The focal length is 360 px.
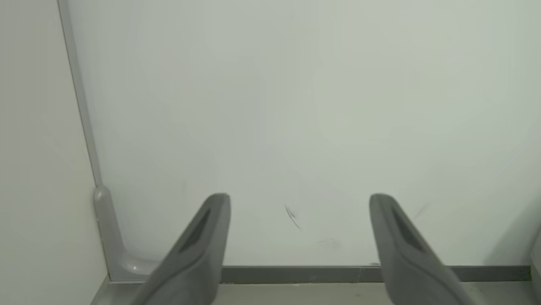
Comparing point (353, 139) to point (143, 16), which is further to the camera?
point (353, 139)

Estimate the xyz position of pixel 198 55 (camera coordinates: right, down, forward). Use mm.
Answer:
(-110, -150, 566)

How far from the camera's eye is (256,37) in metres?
0.552

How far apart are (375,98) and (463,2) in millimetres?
195

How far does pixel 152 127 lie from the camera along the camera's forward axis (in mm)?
618

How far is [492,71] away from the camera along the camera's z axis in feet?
1.824

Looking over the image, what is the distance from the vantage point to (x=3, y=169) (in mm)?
425

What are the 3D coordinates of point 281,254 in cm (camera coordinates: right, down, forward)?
(2.4, 21.2, 73.6)

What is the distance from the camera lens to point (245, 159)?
641 millimetres

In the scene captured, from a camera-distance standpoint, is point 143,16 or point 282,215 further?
point 282,215

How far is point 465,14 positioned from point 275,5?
0.293m

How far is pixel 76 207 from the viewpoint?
22.57 inches

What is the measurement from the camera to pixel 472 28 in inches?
20.85

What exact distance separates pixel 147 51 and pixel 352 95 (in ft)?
1.084

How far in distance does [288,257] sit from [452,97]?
1.457ft

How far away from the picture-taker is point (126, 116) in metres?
0.611

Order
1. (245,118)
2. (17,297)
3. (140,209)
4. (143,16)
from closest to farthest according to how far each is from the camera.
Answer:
(17,297) < (143,16) < (245,118) < (140,209)

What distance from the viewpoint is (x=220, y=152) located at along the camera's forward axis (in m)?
0.637

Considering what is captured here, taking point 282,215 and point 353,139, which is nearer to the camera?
point 353,139

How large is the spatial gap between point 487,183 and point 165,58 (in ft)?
2.047

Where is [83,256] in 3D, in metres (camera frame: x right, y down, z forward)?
(-0.298, 0.168, 0.595)

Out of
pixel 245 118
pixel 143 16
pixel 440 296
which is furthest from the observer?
pixel 245 118

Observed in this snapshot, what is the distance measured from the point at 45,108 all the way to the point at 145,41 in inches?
6.56
